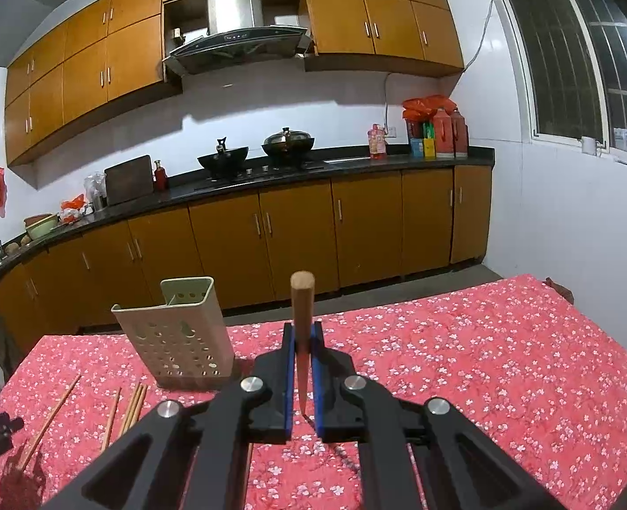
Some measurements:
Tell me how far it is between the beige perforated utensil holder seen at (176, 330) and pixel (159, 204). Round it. 1.2 metres.
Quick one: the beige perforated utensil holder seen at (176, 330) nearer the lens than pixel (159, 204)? Yep.
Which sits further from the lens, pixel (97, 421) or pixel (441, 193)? Pixel (441, 193).
